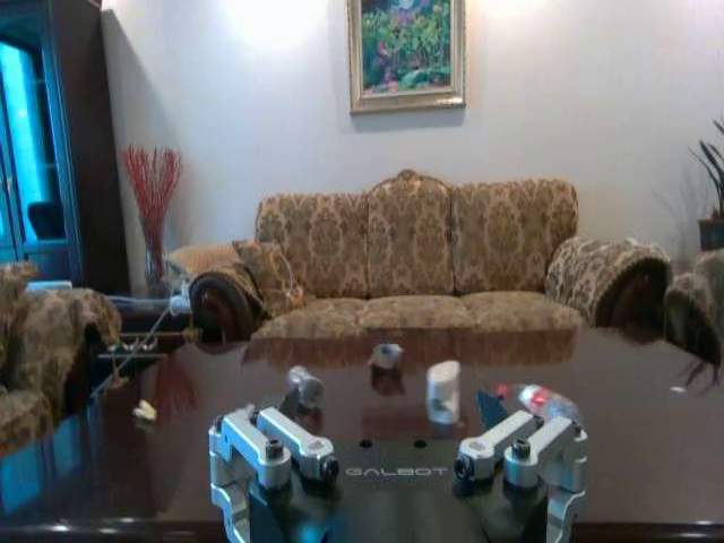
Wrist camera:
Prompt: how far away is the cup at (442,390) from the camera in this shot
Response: It's about 2.5 ft away.

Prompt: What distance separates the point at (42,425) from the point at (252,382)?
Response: It comes to 2.5 ft.

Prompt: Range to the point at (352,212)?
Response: It's 7.7 ft away.

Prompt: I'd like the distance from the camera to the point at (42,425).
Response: 3.9 ft or so.

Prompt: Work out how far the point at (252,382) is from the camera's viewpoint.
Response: Approximately 3.4 ft.

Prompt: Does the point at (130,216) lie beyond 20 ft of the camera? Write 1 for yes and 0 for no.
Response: 0

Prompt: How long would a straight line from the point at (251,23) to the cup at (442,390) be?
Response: Roughly 8.3 ft.

